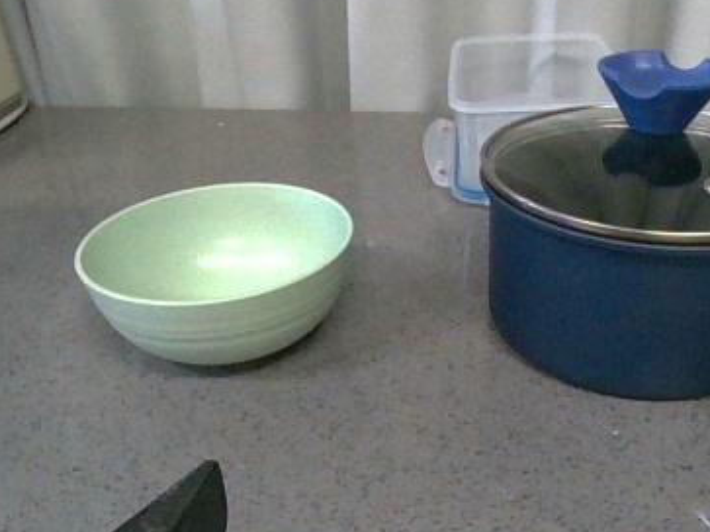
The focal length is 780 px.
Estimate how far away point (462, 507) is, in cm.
30.2
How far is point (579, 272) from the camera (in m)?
0.331
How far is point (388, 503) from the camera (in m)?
0.304
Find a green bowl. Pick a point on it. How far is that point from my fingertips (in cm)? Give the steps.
Where the fingertips would meet: at (525, 483), depth ≈ 10.0 cm
Green bowl: at (218, 274), depth ≈ 43.8 cm
Forward = object depth - fingertip depth = 43.8 - 10.0 = 33.8 cm
Right of the fingertips ≈ -14.6 cm
Down from the fingertips ≈ -4.2 cm
Straight-line distance = sqrt(forward^2 + right^2 + down^2) = sqrt(33.8^2 + (-14.6)^2 + (-4.2)^2) = 37.1 cm
